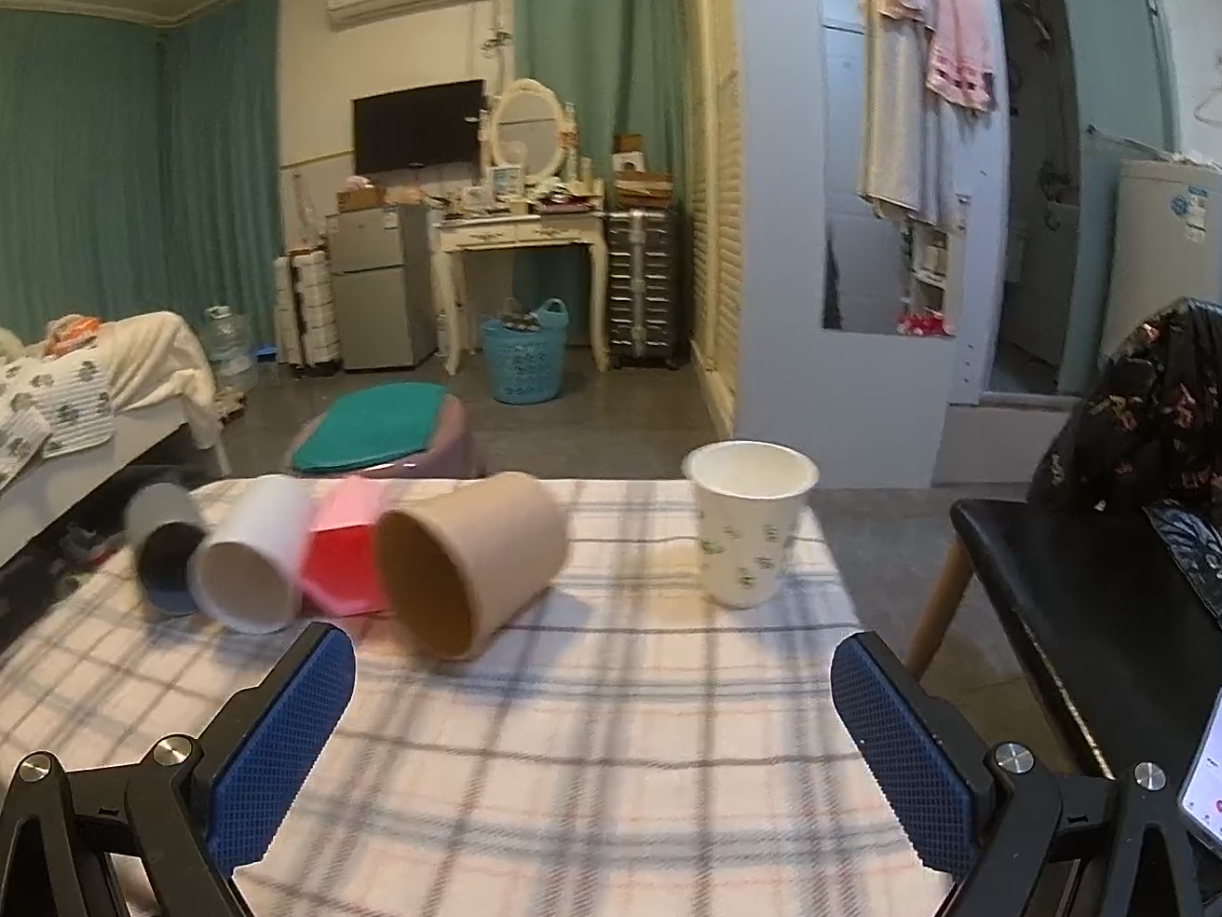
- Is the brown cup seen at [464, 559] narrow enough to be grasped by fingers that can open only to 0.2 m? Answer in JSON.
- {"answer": true}
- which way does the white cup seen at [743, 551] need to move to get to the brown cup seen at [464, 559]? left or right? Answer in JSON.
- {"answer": "left"}
